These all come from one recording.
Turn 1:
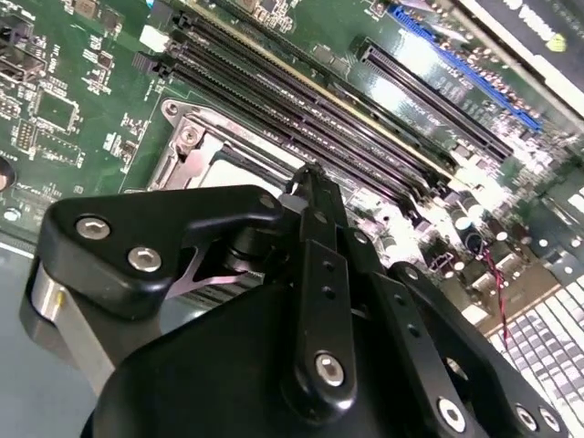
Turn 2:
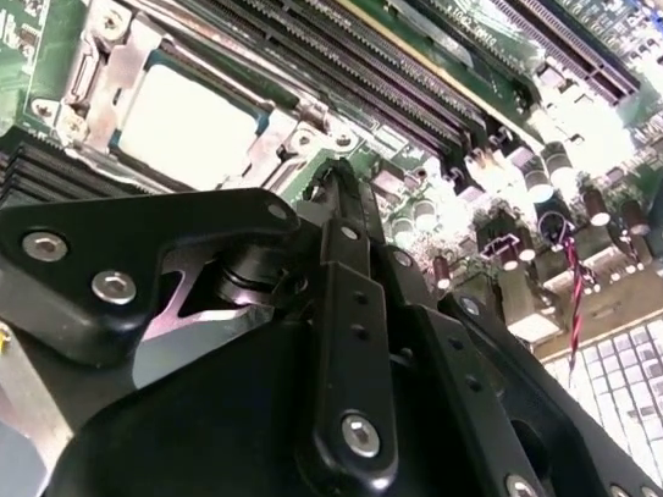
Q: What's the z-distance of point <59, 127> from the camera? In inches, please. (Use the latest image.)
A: 6.7 in
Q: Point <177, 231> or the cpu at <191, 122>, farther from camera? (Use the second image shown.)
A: the cpu at <191, 122>
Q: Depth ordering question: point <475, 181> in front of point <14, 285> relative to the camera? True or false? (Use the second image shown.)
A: false
